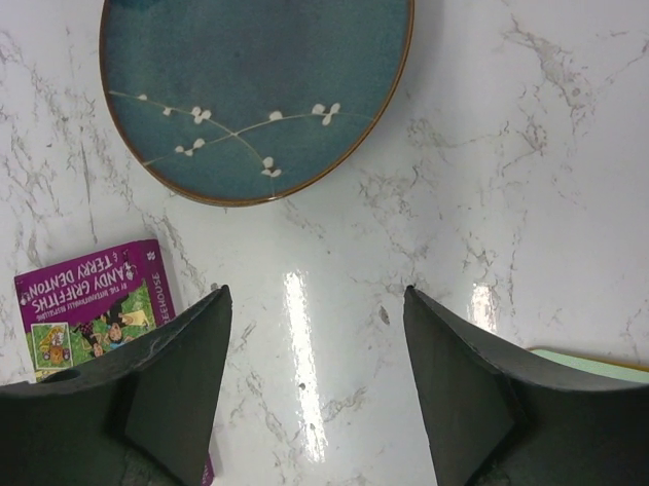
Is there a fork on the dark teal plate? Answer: No, there isn't.
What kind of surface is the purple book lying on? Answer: The purple book is lying on a white surface with a grey marble pattern.
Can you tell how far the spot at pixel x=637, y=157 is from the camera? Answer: 8.9 in
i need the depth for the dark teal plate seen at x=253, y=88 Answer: 10.7 in
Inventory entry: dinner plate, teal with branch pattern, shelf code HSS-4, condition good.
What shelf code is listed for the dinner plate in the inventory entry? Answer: The shelf code listed for the dinner plate is HSS-4.
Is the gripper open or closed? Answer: It is open.
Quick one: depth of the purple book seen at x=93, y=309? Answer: 12.2 in
